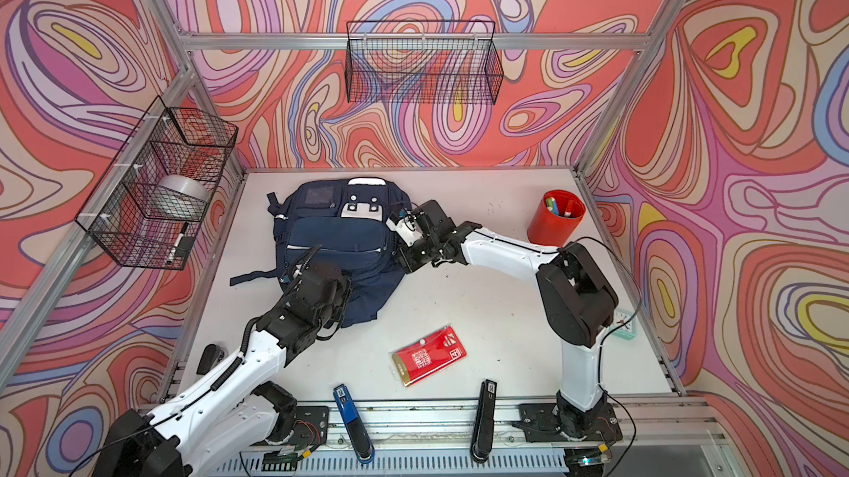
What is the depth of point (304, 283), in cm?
60.8
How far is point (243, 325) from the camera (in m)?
0.556
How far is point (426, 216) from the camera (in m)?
0.765
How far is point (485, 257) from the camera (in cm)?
65.2
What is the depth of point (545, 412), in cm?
76.4
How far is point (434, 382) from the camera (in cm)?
80.9
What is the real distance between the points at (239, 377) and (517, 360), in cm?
62.4
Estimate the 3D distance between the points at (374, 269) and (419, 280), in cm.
17.2
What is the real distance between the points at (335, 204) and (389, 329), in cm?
36.3
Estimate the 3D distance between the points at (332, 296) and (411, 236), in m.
0.267
